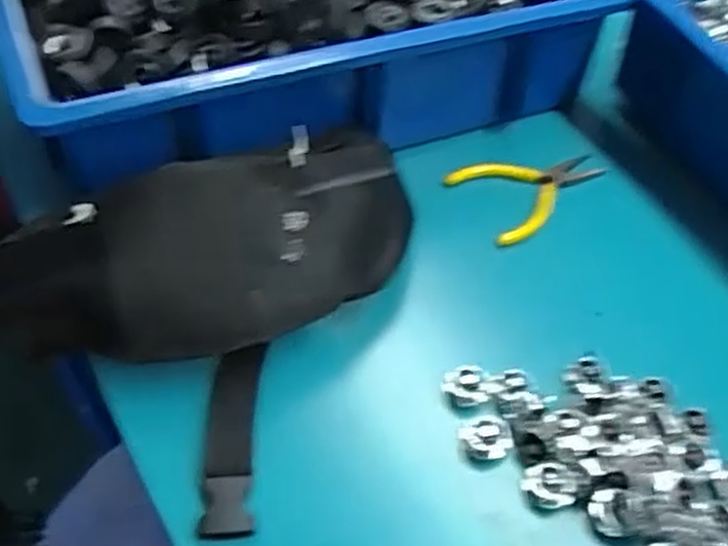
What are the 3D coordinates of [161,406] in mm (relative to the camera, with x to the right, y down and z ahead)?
(-115, 77, 471)

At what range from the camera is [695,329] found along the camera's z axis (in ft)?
1.716

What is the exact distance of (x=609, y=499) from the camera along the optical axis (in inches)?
17.19

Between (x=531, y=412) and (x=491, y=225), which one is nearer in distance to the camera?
(x=531, y=412)

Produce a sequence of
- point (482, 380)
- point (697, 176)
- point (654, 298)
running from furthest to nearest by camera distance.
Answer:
point (697, 176), point (654, 298), point (482, 380)

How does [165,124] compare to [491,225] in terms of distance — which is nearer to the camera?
[165,124]

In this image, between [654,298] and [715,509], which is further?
[654,298]

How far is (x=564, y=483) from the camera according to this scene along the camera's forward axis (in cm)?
44.5

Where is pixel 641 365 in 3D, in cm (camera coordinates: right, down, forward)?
(18.0, 6.0, 51.1)

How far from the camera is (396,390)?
0.497m

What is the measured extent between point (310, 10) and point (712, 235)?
359 millimetres

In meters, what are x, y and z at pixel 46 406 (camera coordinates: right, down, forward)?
(-0.361, 0.153, 0.950)

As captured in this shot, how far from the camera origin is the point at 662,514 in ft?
1.413

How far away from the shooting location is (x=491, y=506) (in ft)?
1.469

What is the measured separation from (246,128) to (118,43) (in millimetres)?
145

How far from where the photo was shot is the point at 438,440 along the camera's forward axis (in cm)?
47.1

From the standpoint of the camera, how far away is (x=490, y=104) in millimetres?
633

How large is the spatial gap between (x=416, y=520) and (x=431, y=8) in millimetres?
393

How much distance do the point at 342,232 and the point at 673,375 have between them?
0.231 metres

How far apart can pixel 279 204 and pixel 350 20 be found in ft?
0.732

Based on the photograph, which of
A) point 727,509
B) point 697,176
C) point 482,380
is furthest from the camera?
point 697,176

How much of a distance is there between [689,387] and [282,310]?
265mm

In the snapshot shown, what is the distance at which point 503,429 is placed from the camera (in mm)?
466
